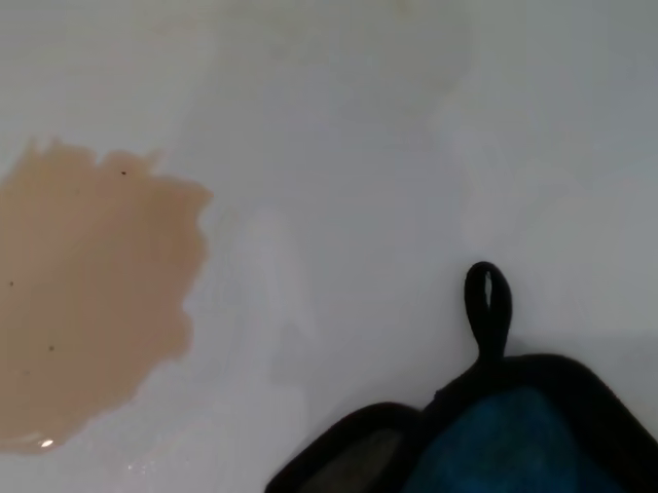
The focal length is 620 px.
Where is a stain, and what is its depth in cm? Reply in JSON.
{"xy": [94, 287], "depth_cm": 23.1}
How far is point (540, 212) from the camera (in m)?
0.236
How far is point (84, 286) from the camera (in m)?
0.231
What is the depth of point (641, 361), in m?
0.225
